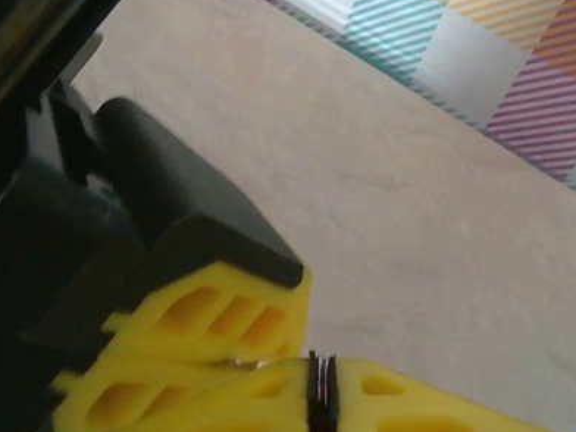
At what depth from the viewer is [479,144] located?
515 mm

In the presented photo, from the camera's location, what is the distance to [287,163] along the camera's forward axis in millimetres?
442

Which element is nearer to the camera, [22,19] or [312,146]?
[22,19]

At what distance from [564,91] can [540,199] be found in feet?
0.323

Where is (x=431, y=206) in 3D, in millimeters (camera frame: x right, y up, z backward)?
(112, 8, -449)

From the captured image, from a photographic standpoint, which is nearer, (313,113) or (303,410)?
(303,410)

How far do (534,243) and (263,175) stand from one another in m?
0.219

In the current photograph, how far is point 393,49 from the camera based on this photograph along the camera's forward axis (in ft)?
1.846

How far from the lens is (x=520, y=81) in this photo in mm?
506

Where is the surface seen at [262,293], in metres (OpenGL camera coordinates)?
(-0.004, -0.014, -0.104)

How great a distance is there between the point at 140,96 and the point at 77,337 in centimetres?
39.8

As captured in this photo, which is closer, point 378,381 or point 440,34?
point 378,381

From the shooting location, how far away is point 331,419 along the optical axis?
0.252 feet

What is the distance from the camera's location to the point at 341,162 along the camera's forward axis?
0.458m

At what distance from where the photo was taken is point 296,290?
0.367ft

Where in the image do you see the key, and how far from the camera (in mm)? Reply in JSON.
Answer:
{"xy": [321, 422], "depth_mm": 79}

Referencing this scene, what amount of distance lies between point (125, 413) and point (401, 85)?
19.47 inches

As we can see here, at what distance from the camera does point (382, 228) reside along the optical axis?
0.422 metres
